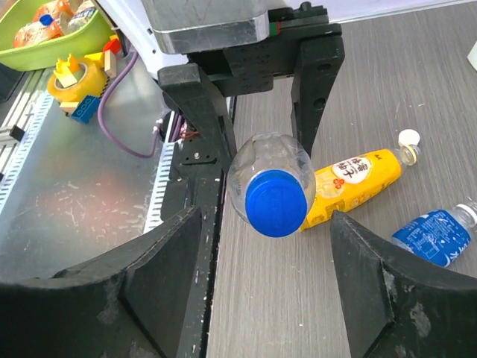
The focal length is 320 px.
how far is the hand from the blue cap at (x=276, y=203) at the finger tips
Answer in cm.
0.9 cm

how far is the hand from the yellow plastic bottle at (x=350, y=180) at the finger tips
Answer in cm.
31.7 cm

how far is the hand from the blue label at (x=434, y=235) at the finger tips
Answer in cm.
31.0 cm

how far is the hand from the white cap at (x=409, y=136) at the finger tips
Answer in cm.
42.2 cm

